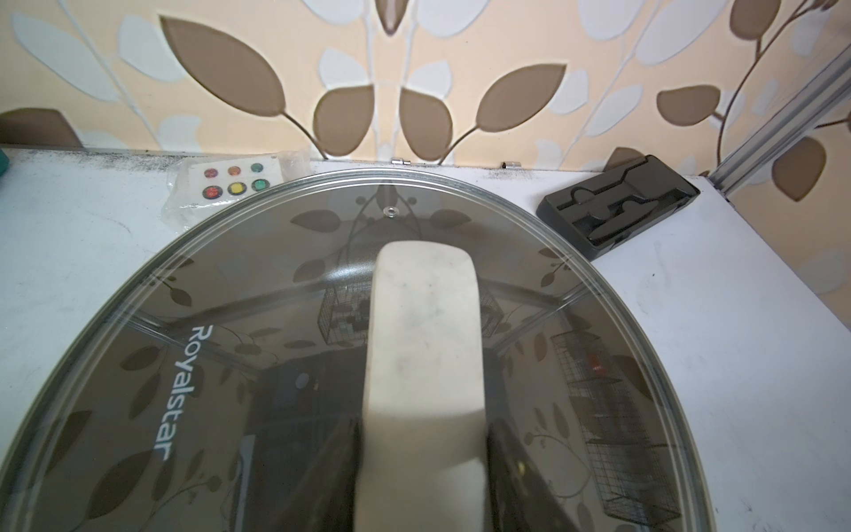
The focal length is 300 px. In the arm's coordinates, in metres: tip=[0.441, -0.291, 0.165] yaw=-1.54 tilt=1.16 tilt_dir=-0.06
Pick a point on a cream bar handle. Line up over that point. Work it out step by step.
Cream bar handle: pixel (424, 322)
Where the gripper would land: (424, 432)
Gap right in the picture: about -0.003 m
Gap up in the picture: about 0.028 m
Picture right, in the arm's axes = (cos(yaw), sin(yaw)) = (cos(-1.54), sin(-1.54)) = (0.031, -1.000)
Picture up, in the arm's axes = (-sin(yaw), cos(yaw)) = (1.000, 0.031)
Move = gap right * picture right + gap up * picture up = -0.003 * (0.031, -1.000) + 0.028 * (1.000, 0.031) = (0.028, 0.004) m
New position = tip + move = (0.441, -0.291) + (0.028, 0.004) = (0.469, -0.287) m
Length of the move = sqrt(0.028^2 + 0.004^2) = 0.028 m
Lined up before the move (within 0.02 m)? 0.028 >= 0.02, so no
